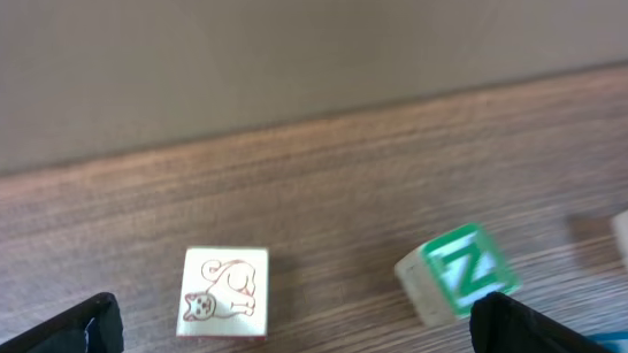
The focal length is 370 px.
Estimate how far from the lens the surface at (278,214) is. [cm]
18.2 cm
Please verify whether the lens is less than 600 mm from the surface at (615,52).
yes
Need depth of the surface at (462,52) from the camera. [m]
0.195 m
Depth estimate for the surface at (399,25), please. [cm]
16.4 cm
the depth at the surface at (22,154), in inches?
6.4 in
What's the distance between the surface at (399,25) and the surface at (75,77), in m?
0.132 m
